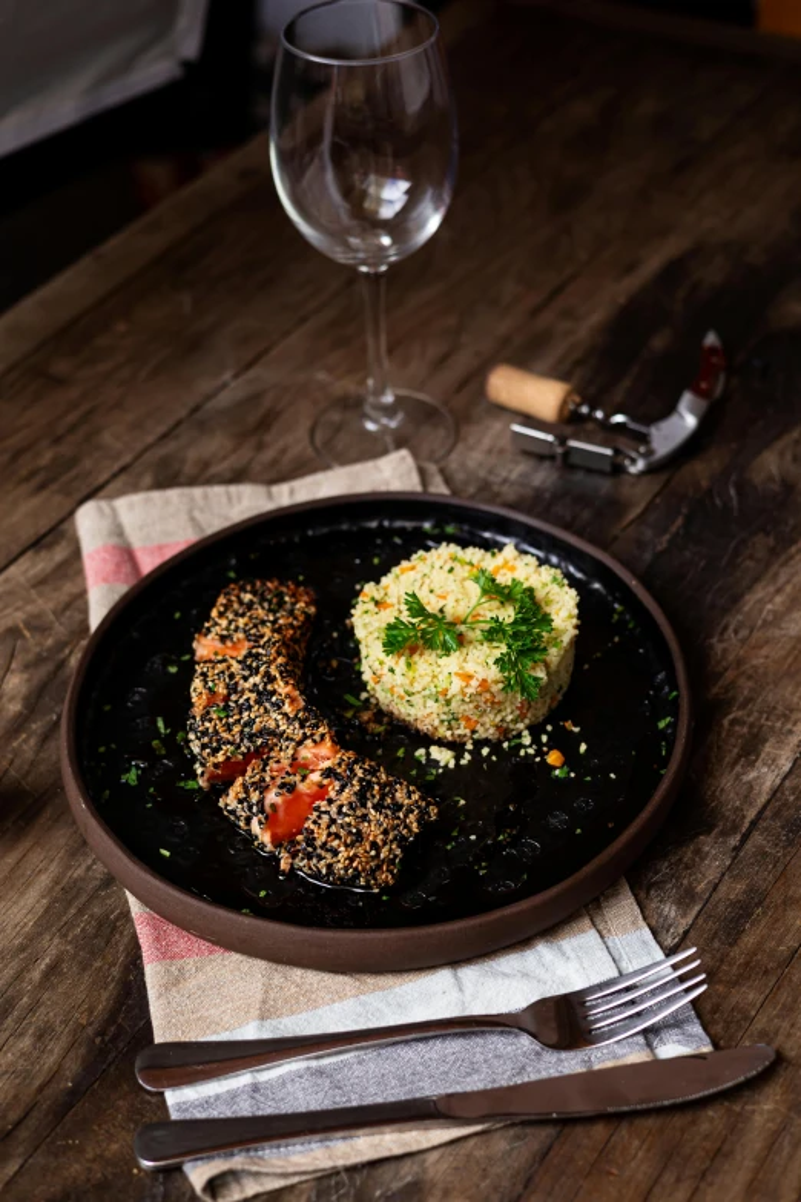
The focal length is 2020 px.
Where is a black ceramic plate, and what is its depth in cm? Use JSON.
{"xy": [479, 799], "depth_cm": 80.3}
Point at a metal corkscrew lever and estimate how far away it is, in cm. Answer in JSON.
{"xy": [576, 413], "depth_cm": 102.3}
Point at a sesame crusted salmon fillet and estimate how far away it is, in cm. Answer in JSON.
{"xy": [290, 746], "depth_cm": 78.7}
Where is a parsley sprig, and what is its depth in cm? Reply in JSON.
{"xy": [488, 630], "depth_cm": 81.8}
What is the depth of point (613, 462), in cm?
98.7
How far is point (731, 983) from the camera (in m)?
0.75
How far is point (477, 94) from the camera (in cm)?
129.5
